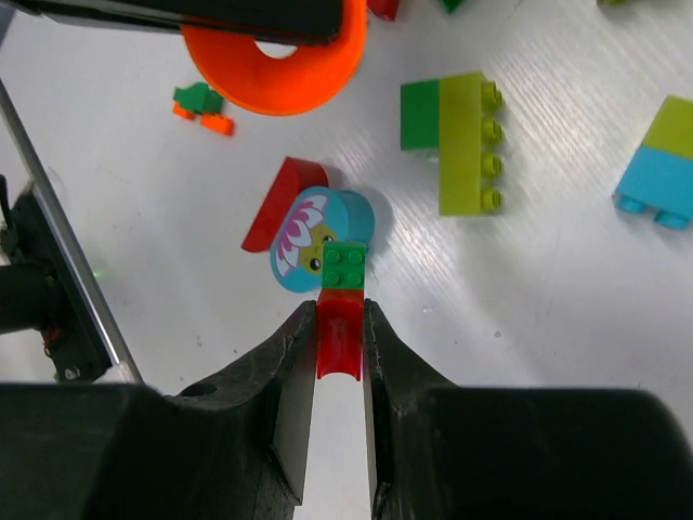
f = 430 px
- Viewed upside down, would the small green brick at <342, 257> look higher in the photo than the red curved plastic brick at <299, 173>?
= yes
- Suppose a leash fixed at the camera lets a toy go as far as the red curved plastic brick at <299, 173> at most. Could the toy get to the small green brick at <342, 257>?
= yes
